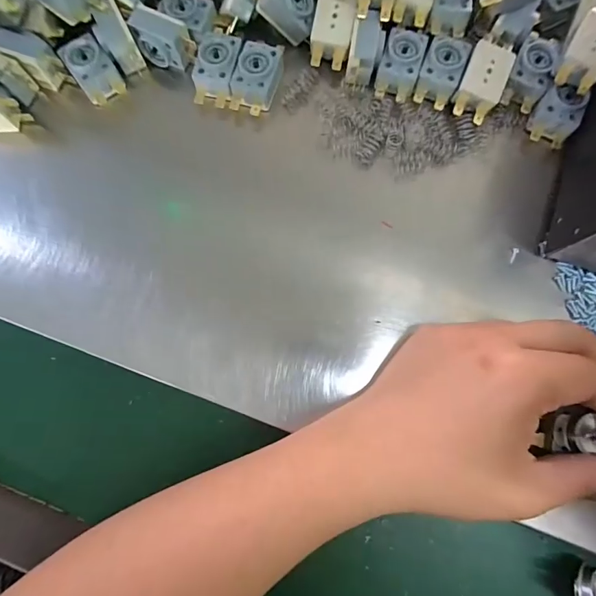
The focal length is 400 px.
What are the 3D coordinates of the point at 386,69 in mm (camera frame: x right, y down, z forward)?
(59, -154, 268)

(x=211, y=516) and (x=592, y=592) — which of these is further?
(x=592, y=592)

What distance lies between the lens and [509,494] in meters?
0.176

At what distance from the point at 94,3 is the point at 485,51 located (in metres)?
0.264

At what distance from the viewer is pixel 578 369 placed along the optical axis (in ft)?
0.566

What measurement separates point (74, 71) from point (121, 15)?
0.163 ft

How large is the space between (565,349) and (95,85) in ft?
1.065

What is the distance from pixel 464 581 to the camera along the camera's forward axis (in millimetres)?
245

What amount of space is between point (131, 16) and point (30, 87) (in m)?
0.085

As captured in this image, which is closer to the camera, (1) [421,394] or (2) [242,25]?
(1) [421,394]

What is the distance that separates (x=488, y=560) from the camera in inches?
9.80

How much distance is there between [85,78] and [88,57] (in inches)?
0.59

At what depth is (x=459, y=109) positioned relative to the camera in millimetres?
265

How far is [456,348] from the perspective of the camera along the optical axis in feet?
0.629

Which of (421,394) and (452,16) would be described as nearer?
(421,394)

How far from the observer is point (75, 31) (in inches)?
10.75

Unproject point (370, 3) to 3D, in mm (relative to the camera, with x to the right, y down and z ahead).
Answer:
(48, -193, 262)

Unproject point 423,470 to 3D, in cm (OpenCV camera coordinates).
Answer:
(5.7, 7.7, 17.9)

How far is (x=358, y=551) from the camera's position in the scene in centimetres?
24.5

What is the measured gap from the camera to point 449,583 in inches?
9.61

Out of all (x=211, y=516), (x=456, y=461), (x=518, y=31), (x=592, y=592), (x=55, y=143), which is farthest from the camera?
(x=55, y=143)

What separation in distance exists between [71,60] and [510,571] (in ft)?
1.429

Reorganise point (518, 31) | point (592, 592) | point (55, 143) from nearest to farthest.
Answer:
point (592, 592) < point (518, 31) < point (55, 143)
